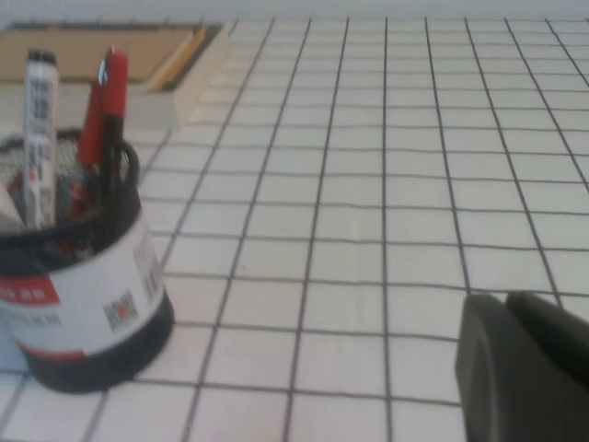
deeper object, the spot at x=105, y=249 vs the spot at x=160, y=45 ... The spot at x=160, y=45
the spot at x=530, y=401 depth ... 0.078 m
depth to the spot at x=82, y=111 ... 0.507 m
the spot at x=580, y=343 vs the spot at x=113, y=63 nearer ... The spot at x=580, y=343
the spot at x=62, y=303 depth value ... 0.253 m
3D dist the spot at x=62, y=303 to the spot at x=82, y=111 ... 0.302 m
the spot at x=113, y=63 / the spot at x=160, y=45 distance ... 0.320 m
